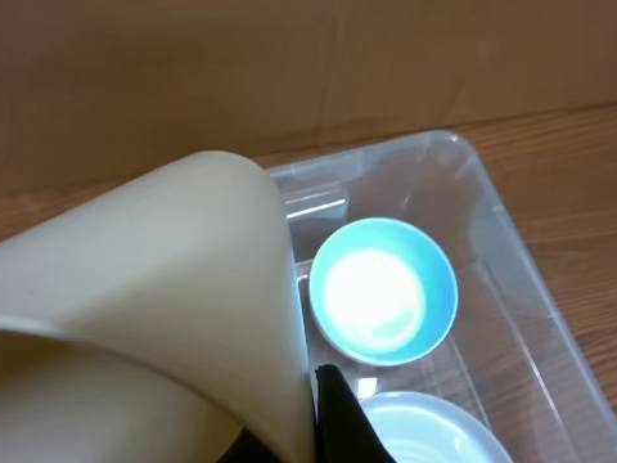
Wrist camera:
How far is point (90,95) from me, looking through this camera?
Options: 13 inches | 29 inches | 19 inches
13 inches
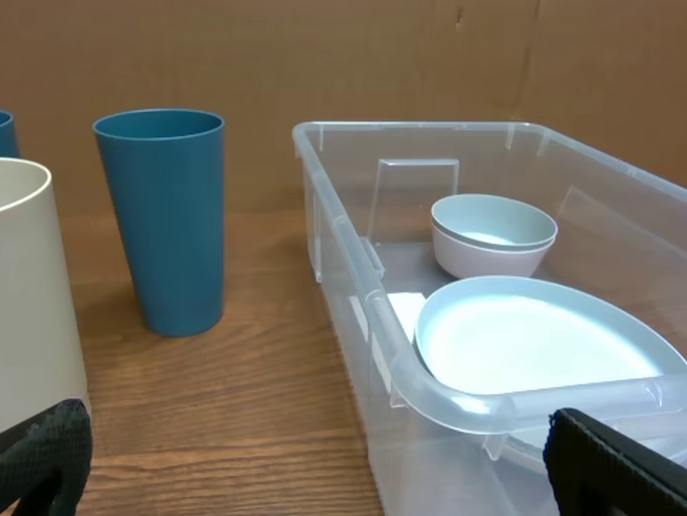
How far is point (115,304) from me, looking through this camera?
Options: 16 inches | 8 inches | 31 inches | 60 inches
16 inches
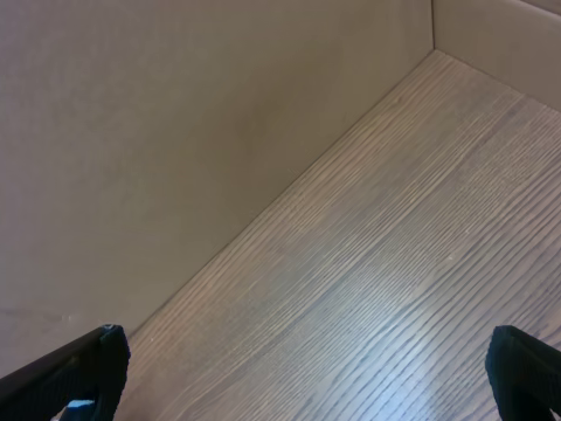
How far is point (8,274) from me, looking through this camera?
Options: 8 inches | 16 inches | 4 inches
16 inches
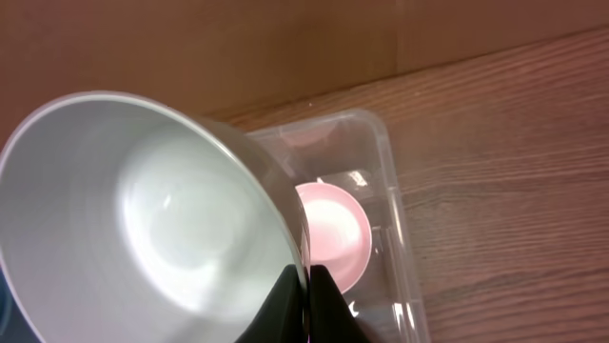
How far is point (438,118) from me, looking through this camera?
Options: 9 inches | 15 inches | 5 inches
15 inches
